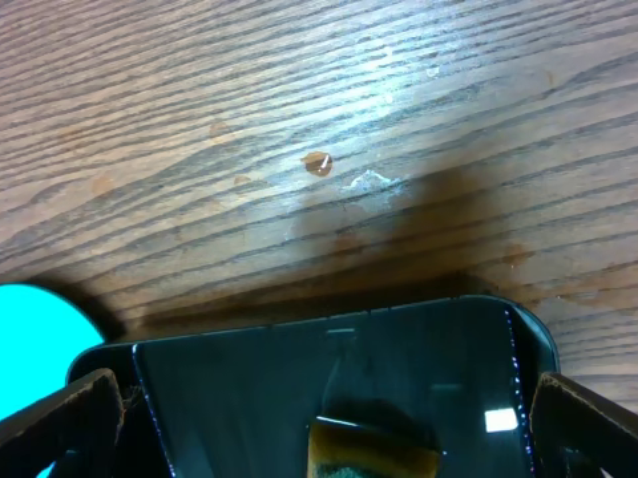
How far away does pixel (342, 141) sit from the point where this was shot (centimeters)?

17.3

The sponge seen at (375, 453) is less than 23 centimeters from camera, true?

yes

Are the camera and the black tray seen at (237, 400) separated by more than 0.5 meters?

no

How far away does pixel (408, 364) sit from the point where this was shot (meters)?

0.184

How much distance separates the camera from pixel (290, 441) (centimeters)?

20.5

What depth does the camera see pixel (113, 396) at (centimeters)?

9.5

